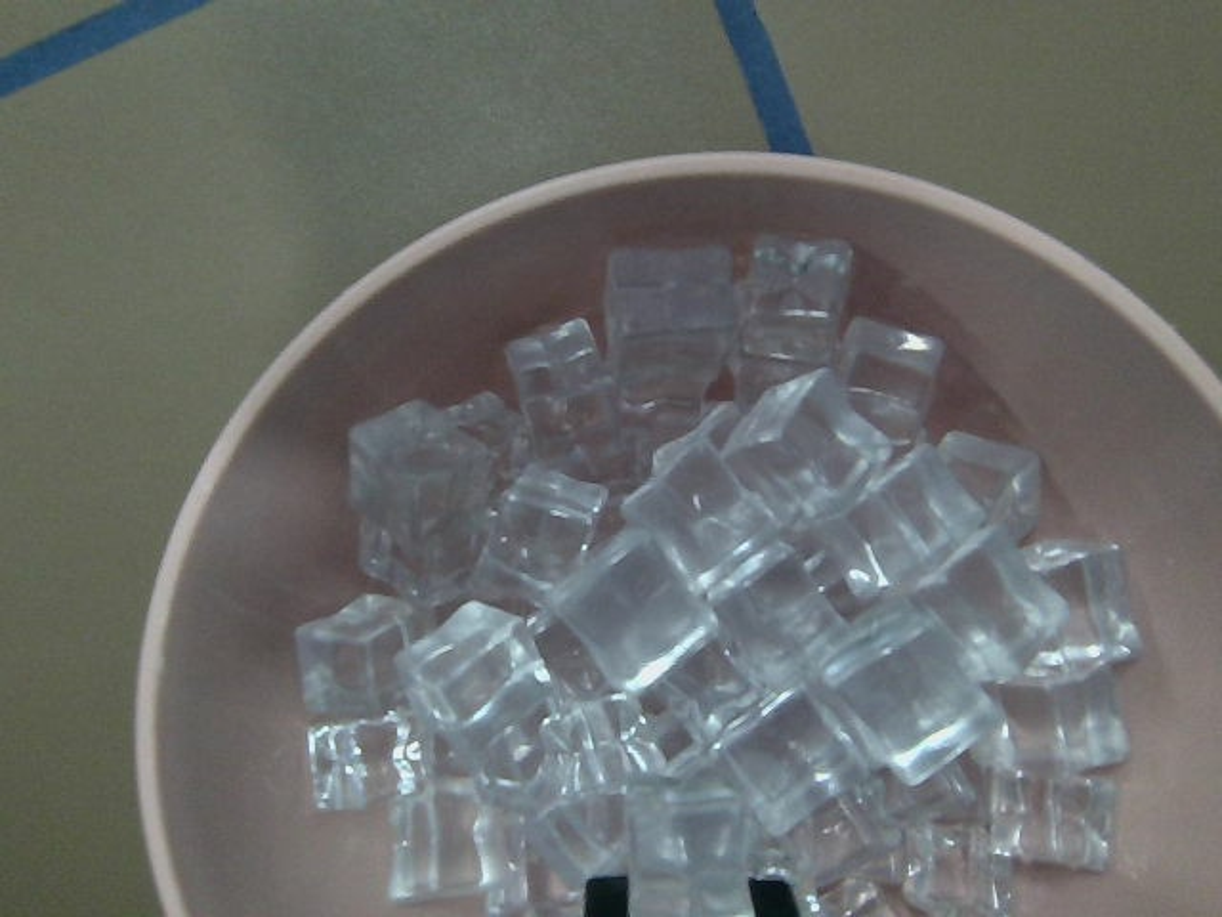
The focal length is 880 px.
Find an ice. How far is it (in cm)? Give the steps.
Position in the image: (346, 648)
Opposite edges: (355, 598), (355, 717)
Size in the image = 717 − 598 = 119 px
Real size ≈ 2.5 cm
Distance = focal length × real size / size in the image = 880 × 2.5 / 119 = 18.5 cm
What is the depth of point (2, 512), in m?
0.256
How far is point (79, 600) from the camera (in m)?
0.256
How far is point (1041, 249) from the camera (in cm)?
13.9
